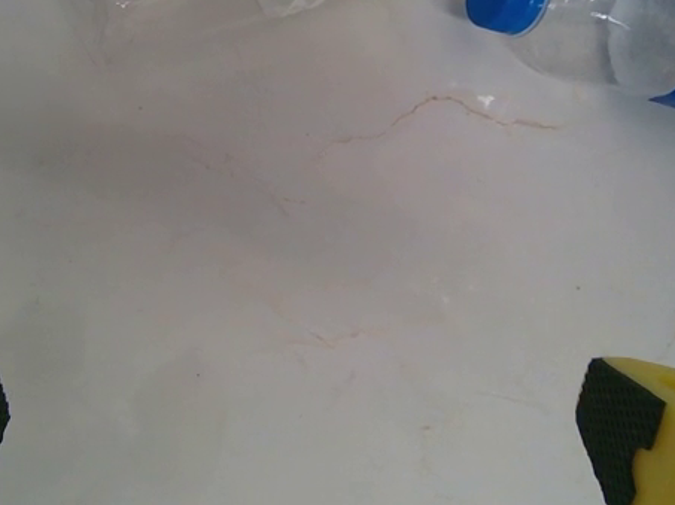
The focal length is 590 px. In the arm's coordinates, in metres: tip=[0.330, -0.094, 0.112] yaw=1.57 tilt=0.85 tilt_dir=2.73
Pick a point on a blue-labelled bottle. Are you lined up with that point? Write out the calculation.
Blue-labelled bottle: pixel (635, 21)
Spot straight below the gripper: (160, 375)
Gap right in the picture ≈ 0.179 m
Gap up in the picture ≈ 0.135 m
Picture right, in the arm's axes = (cos(yaw), sin(yaw)) = (cos(1.57), sin(1.57)) = (0.001, 1.000)
Picture up, in the arm's axes = (-sin(yaw), cos(yaw)) = (-1.000, 0.001)
Move = gap right * picture right + gap up * picture up = 0.179 * (0.001, 1.000) + 0.135 * (-1.000, 0.001) = (-0.135, 0.179) m
Target = tip + move = (0.330, -0.094) + (-0.135, 0.179) = (0.195, 0.085) m
Length of the move = sqrt((-0.135)^2 + 0.179^2) = 0.224 m
Lined up (within 0.02 m)? 0.224 >= 0.02, so no
